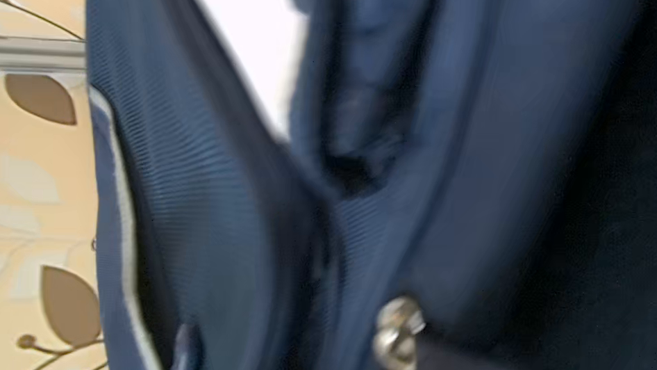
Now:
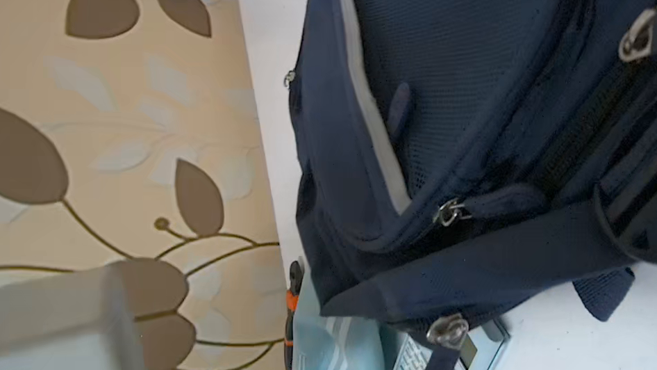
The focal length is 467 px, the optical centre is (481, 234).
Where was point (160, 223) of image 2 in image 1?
[25, 341]
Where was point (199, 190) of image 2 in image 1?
[71, 296]
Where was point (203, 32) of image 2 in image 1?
[65, 120]
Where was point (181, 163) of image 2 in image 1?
[47, 270]
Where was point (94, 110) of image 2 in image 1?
out of view
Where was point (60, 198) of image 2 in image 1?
out of view
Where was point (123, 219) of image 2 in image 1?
out of view
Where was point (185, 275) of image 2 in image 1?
out of view
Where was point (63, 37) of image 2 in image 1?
out of view
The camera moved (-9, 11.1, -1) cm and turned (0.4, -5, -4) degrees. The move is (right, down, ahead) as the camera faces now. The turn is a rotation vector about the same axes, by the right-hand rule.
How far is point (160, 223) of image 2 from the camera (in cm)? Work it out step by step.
Match in image 1: (25, 341)
Lens distortion: small, but non-square pixels can throw off triangulation
Depth: about 67.5 cm
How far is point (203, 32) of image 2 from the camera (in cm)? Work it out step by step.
Match in image 1: (65, 120)
Lens distortion: small, but non-square pixels can throw off triangulation
Depth: about 74.0 cm
